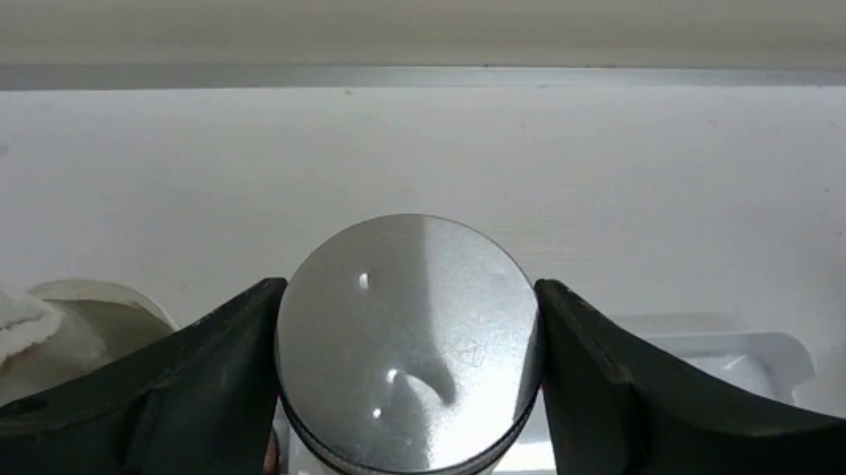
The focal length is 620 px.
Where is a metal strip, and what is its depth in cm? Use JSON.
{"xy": [133, 75], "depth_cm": 40.9}
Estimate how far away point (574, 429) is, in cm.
10.9
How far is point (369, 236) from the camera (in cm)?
15.1
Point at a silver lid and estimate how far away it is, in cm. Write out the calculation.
Position in the image: (407, 326)
Edges: (276, 350), (541, 350)
Size in pixels = 541 - 276 = 265 px
Actual size: about 5.9 cm
Depth = focal length * actual size / size in pixels = 620 * 5.9 / 265 = 13.8 cm
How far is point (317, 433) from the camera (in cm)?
12.7
